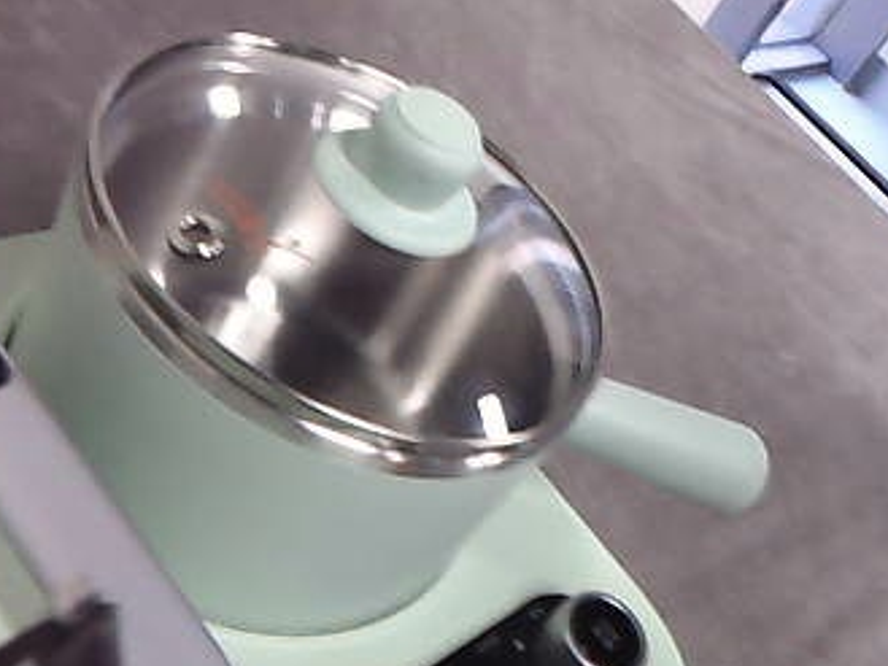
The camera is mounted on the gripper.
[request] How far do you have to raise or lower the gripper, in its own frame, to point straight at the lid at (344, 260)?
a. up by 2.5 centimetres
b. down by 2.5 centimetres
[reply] b
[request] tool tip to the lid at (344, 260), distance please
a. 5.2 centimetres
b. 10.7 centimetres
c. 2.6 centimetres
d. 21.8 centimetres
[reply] d
